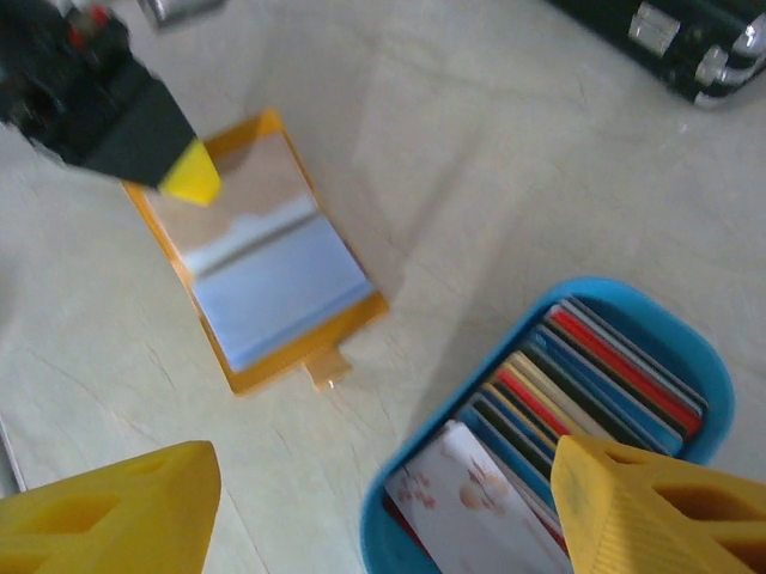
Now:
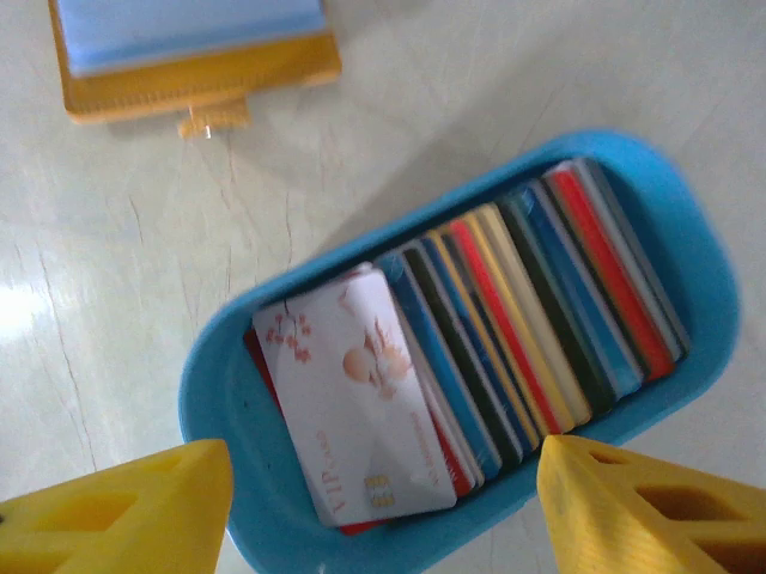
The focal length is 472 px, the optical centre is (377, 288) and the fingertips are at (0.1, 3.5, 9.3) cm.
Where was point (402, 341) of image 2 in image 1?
[495, 467]
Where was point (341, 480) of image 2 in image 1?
out of view
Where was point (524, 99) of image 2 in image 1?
[512, 267]
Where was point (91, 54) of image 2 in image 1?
[240, 355]
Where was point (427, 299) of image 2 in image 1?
[501, 431]
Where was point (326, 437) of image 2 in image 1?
[467, 562]
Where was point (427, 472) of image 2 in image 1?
[553, 565]
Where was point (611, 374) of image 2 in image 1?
[657, 442]
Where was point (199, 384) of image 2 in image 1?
[370, 545]
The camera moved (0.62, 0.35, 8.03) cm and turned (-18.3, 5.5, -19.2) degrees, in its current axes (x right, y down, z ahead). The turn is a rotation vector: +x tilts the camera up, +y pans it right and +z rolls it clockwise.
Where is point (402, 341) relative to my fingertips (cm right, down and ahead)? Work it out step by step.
In image 1: (495, 467)
Lens distortion: small, but the shift is too small to rely on once the turn is undone
Estimated depth ≈ 16.2 cm
Right of the camera = (x - centre x) × depth / focal length = (402 - 377) × 16.2 / 472 = 0.9 cm
Down from the camera = (y - centre y) × depth / focal length = (341 - 288) × 16.2 / 472 = 1.8 cm
From the fingertips = (right, down, depth) - fingertips = (0.9, 1.8, 16.2) - (0.1, 3.5, 9.3) = (0.8, -1.7, 6.9) cm
Would closing now pinch that exact spot? no
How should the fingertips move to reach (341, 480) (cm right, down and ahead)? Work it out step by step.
In image 1: out of view, so can't triangulate
Estimated depth ≈ 17.2 cm
Right of the camera = (x - centre x) × depth / focal length = (341 - 377) × 17.2 / 472 = -1.3 cm
Down from the camera = (y - centre y) × depth / focal length = (480 - 288) × 17.2 / 472 = 7.0 cm
From the fingertips = (right, down, depth) - fingertips = (-1.3, 7.0, 17.2) - (0.1, 3.5, 9.3) = (-1.4, 3.5, 7.9) cm
Would closing now pinch that exact spot? no
